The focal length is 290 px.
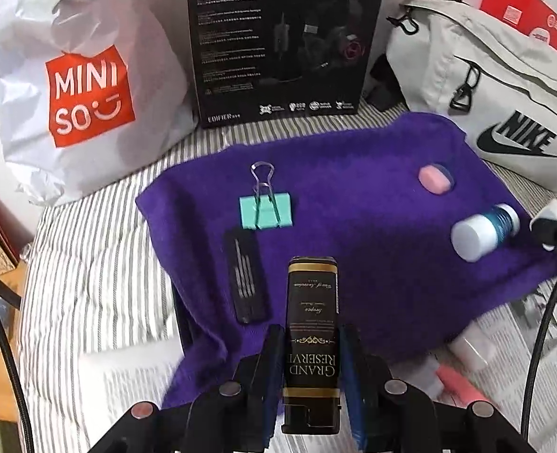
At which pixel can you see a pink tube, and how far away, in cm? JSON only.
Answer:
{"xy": [459, 387], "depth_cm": 14.7}

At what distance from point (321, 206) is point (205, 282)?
4.82 inches

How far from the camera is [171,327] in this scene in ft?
0.65

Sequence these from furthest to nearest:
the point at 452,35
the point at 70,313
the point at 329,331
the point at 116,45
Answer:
the point at 452,35
the point at 70,313
the point at 116,45
the point at 329,331

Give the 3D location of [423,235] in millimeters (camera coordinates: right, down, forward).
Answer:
(131, 6, 240)

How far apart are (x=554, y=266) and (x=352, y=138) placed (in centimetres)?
25.0

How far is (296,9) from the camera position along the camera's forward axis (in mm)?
246

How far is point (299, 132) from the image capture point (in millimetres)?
345

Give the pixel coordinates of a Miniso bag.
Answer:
(84,82)

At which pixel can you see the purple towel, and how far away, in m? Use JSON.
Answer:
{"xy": [363, 224], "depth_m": 0.248}

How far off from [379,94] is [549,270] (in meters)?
0.33

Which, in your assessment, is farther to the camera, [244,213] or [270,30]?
[270,30]

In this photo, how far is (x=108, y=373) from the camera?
17.0 centimetres

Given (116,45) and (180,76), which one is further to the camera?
(180,76)

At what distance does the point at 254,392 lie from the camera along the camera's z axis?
0.07 m

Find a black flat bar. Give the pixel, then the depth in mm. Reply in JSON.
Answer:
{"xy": [247, 282], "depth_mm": 204}

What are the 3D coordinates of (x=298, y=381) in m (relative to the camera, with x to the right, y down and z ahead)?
(0.007, 0.060, 0.102)

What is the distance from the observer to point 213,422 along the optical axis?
0.190 ft

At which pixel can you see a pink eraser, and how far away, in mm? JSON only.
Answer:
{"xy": [433, 178], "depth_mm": 266}

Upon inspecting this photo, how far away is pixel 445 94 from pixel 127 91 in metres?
0.34

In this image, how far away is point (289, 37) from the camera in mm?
272

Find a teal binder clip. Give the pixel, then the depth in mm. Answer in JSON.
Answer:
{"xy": [266, 211], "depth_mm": 241}

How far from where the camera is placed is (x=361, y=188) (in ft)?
0.90
